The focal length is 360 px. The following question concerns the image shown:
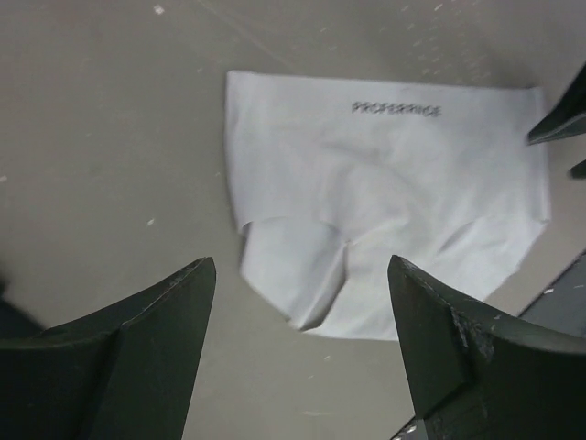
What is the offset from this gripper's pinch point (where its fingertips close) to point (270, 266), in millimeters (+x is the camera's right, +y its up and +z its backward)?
(-23, -18, -146)

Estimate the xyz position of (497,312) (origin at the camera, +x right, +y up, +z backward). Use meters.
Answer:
(0.050, -0.023, -0.089)

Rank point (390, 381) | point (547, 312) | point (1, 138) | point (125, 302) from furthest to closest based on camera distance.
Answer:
point (547, 312) > point (390, 381) > point (1, 138) > point (125, 302)

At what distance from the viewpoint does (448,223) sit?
0.319 m

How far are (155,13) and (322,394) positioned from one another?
33.6cm

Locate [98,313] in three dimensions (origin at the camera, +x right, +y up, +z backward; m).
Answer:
(-0.050, -0.024, -0.089)

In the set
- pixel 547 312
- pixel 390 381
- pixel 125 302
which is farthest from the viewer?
pixel 547 312

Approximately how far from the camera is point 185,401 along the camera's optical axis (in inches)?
4.46

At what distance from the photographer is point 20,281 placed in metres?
0.263

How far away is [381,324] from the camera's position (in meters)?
0.316

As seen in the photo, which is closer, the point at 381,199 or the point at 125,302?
the point at 125,302

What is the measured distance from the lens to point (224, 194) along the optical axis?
28.4 cm

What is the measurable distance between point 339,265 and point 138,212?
16.7cm

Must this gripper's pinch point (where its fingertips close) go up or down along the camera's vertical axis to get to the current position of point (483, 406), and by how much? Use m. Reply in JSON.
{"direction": "down", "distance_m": 0.018}

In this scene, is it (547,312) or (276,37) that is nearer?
(276,37)

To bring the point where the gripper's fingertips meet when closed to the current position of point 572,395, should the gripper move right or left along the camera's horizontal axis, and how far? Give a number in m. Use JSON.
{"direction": "right", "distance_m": 0.039}

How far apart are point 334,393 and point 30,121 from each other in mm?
323

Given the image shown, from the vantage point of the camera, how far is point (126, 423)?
78 mm

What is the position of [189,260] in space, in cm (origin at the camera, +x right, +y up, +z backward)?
(-8.6, -3.2, -28.3)

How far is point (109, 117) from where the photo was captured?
0.266 metres

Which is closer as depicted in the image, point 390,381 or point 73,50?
point 73,50

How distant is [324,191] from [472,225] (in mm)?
142

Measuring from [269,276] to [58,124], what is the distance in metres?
0.196

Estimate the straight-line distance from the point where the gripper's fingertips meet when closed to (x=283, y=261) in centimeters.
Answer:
14.8

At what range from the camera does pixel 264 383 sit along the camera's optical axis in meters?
0.301

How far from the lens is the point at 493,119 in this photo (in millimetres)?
320

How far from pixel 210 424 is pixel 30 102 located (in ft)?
0.937
